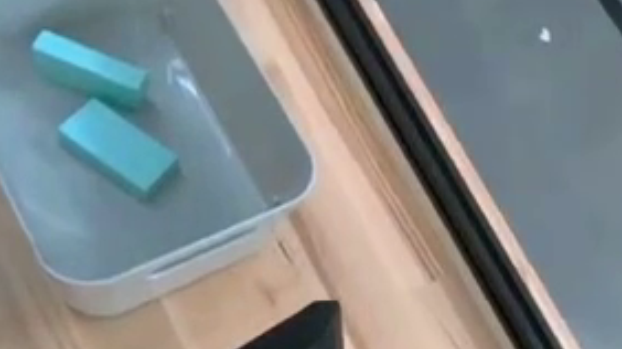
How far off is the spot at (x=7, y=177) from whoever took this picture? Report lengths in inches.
~17.2 in

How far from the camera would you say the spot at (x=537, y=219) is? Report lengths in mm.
~1541 mm

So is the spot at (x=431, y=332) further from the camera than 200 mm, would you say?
yes

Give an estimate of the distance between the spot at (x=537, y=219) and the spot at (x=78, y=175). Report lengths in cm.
~127.1 cm

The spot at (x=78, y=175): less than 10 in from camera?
no

